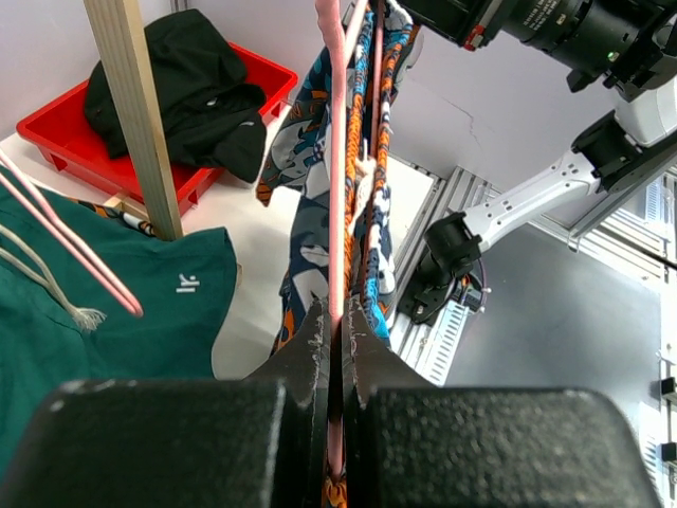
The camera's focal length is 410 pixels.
**Less than 0.5 m from the camera: is that where the surface at (260, 84) is? Write 1 for yes and 0 for no.**
0

**the depth at the surface at (519, 55) (m)? Just the number.**
0.721

**Where along the depth axis is the surface at (74, 372), counting from the camera (m)? Just the number.**
0.343

**Depth reading at the surface at (178, 93) (m)? Just the number.**
0.785

